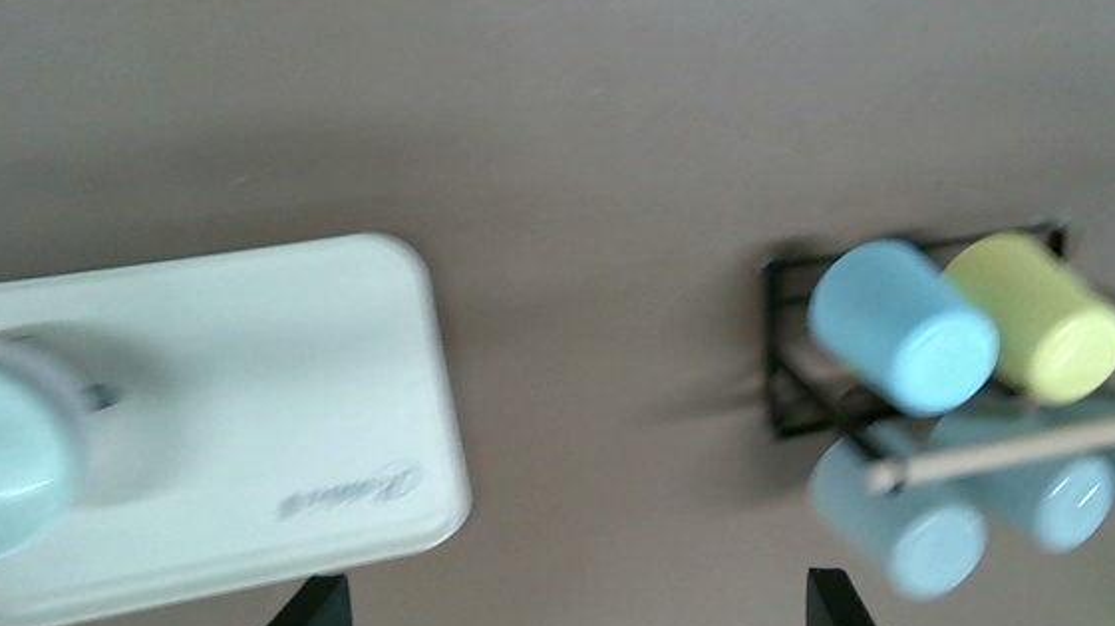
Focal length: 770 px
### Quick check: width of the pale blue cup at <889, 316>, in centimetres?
That'd be about 6.6 cm.

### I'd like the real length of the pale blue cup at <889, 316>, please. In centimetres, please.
Maybe 10.5 cm.

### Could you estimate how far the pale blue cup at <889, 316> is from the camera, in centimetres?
About 39.9 cm.

